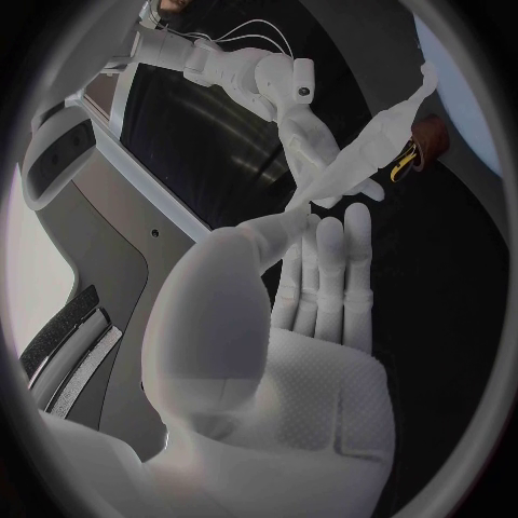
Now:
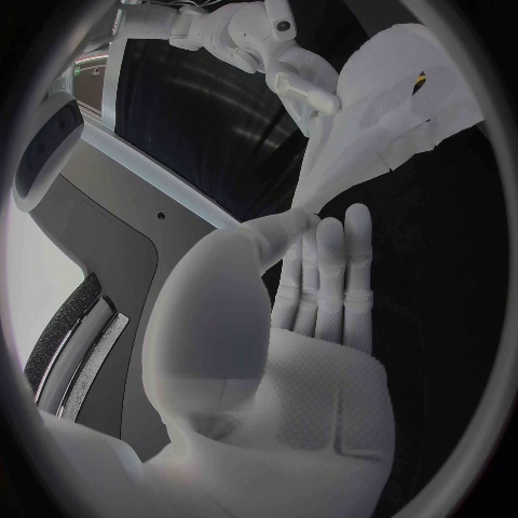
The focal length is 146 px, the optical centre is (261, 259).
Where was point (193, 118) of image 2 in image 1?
[195, 144]
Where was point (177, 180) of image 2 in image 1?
[174, 201]
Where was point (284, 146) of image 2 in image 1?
[280, 180]
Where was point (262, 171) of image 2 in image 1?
[256, 204]
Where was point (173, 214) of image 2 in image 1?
[167, 233]
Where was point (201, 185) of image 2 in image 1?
[196, 209]
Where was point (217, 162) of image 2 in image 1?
[214, 190]
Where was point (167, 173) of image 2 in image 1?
[165, 192]
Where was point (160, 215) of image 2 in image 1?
[154, 232]
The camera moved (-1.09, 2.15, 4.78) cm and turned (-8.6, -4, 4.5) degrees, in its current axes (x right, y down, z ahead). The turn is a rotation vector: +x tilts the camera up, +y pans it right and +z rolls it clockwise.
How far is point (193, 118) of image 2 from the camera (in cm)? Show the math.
Same point in image 1: (195, 144)
Lens distortion: too large to triangulate
Depth ~ 88.6 cm
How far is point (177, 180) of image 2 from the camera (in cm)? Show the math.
Same point in image 1: (174, 201)
Lens distortion: too large to triangulate
Depth ~ 126.5 cm
